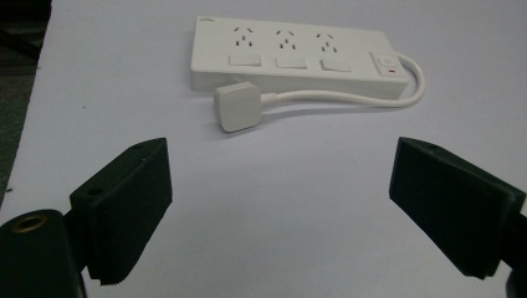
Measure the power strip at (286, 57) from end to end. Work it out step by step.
Physical size: about 20.8 cm
Edge pixels: (193, 53), (399, 62)
Size in the image = sqrt((399 - 193)^2 + (62 - 53)^2) = 206 px
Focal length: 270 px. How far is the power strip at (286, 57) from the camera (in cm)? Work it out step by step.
Depth = focal length * physical size / size in the image = 270 * 20.8 / 206 = 27.3 cm
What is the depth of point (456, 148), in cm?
25.8
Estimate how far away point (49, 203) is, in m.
0.179
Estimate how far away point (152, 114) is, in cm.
23.2
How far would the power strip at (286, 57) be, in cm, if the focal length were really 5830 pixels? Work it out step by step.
Depth = focal length * physical size / size in the image = 5830 * 20.8 / 206 = 588.7 cm
